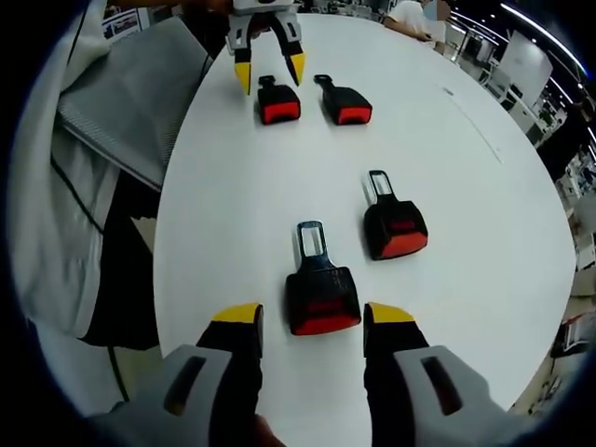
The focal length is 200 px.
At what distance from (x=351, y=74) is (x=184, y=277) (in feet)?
1.545

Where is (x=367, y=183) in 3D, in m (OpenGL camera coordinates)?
(0.069, 0.042, -0.204)

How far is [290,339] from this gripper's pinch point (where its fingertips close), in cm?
3.6

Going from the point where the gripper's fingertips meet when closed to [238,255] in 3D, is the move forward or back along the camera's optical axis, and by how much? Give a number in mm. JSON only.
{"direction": "forward", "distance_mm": 38}

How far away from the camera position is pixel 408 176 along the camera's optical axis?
21.5 centimetres

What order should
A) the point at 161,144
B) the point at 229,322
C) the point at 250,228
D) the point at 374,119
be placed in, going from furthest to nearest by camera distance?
the point at 374,119
the point at 161,144
the point at 250,228
the point at 229,322

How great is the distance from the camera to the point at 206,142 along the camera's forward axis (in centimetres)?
22.2

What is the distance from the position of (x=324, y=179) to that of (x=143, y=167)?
0.219 metres

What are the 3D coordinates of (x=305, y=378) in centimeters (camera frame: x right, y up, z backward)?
(0.2, -12.6, -12.3)

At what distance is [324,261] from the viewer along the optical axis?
0.153 meters

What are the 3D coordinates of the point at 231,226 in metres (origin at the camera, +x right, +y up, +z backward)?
(-0.067, -0.004, -0.175)

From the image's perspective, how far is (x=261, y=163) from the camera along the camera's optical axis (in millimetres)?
208

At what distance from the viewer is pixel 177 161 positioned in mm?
207

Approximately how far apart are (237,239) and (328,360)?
0.131 meters

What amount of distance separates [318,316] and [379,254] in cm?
7.2

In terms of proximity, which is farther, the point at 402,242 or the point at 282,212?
the point at 282,212

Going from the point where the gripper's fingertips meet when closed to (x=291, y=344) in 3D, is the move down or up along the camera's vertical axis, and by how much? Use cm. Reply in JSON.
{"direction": "down", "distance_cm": 3.5}

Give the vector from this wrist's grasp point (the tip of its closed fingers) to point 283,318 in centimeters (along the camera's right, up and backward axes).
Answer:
(-2.0, -1.4, -1.9)

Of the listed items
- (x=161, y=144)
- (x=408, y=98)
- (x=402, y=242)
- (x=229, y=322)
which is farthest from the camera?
(x=408, y=98)

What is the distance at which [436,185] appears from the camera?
213 mm

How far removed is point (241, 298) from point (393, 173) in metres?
0.209

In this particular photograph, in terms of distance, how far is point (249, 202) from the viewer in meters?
0.186

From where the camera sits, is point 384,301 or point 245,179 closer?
point 384,301

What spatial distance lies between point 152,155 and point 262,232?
191mm

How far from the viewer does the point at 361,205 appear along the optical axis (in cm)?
19.2

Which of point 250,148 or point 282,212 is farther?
point 250,148

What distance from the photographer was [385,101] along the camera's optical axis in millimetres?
295
